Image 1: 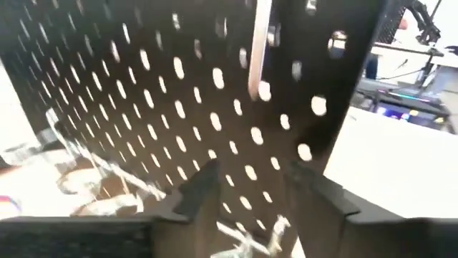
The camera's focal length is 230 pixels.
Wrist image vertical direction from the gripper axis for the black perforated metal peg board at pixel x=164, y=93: up
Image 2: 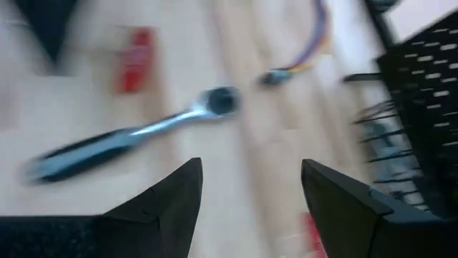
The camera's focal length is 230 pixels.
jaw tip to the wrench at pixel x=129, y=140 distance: 137 millimetres
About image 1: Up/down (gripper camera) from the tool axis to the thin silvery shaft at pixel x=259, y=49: up
